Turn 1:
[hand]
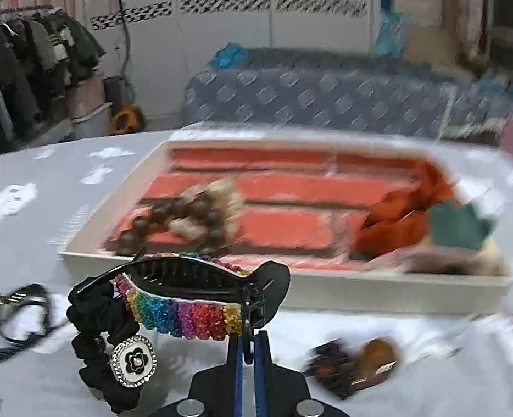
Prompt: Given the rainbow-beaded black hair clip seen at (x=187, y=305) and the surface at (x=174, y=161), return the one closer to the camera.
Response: Depth-wise, of the rainbow-beaded black hair clip seen at (x=187, y=305) and the surface at (x=174, y=161), the nearer is the rainbow-beaded black hair clip seen at (x=187, y=305).

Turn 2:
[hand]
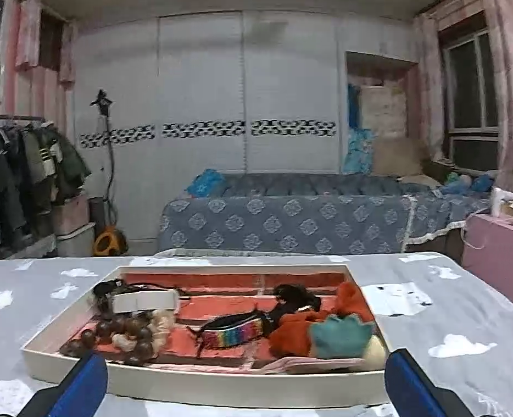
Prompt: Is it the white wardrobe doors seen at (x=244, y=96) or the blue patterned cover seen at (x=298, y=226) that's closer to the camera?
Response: Between the white wardrobe doors seen at (x=244, y=96) and the blue patterned cover seen at (x=298, y=226), the one closer to the camera is the blue patterned cover.

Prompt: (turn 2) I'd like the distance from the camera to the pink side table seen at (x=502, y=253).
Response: The pink side table seen at (x=502, y=253) sits 1364 millimetres from the camera.

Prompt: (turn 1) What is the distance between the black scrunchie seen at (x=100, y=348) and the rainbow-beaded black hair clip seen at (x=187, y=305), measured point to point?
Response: Between the black scrunchie seen at (x=100, y=348) and the rainbow-beaded black hair clip seen at (x=187, y=305), the distance is 52 millimetres.

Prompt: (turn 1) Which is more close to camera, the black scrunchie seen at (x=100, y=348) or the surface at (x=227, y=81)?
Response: When the black scrunchie seen at (x=100, y=348) and the surface at (x=227, y=81) are compared by distance to the camera, the closer is the black scrunchie seen at (x=100, y=348).

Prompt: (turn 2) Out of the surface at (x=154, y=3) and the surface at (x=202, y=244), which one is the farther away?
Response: Measured from the camera, the farther of the surface at (x=154, y=3) and the surface at (x=202, y=244) is the surface at (x=154, y=3).

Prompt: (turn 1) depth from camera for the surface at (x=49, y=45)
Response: The camera is separated from the surface at (x=49, y=45) by 1752 millimetres.

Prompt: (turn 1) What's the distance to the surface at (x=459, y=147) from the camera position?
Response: The surface at (x=459, y=147) sits 498 millimetres from the camera.

